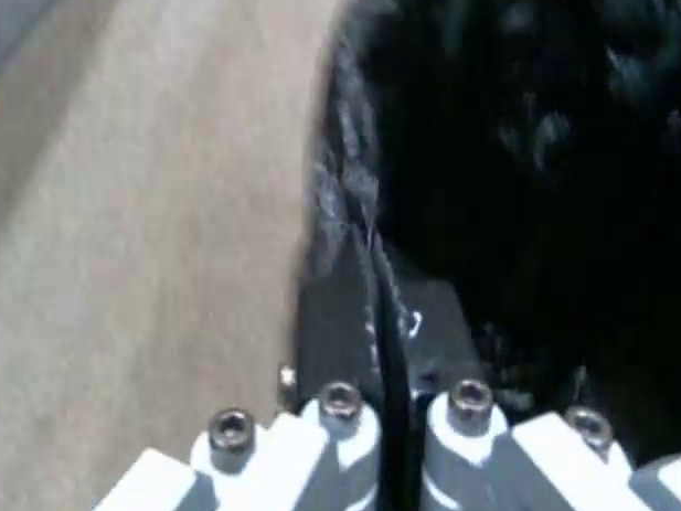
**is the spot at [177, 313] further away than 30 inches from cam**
No

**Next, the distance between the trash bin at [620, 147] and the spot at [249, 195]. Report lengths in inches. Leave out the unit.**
12.8

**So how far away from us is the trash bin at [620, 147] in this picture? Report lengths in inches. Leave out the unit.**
8.9

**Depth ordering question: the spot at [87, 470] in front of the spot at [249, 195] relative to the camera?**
Yes

